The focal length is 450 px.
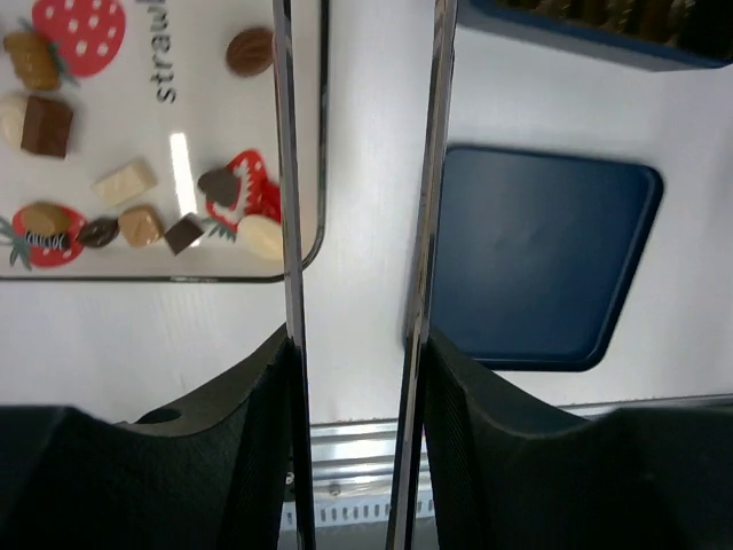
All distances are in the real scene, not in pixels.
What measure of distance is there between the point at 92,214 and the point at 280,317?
15.3 centimetres

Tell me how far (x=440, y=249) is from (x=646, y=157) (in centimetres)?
17.2

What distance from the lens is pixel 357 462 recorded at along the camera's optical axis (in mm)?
430

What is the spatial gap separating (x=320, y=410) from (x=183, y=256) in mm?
180

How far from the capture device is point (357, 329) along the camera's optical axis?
374 mm

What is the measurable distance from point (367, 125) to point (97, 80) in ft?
0.57

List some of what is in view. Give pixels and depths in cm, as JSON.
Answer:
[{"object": "lid", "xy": [538, 264], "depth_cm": 36.7}, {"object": "strawberry-printed tray", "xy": [229, 126], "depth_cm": 29.9}]

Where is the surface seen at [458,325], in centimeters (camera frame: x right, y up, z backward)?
(7.7, -4.1, -38.3)

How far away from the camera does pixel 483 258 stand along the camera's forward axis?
1.180 feet

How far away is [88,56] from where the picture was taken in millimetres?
275

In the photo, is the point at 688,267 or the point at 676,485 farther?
the point at 688,267

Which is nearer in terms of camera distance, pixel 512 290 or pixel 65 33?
pixel 65 33

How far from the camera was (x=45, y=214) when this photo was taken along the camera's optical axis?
29.5 centimetres

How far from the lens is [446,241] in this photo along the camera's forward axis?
351mm

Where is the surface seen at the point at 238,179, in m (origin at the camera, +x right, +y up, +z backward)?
(-0.090, 0.068, -0.312)

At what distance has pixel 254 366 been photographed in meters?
0.10

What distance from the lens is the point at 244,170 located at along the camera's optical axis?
1.021 feet
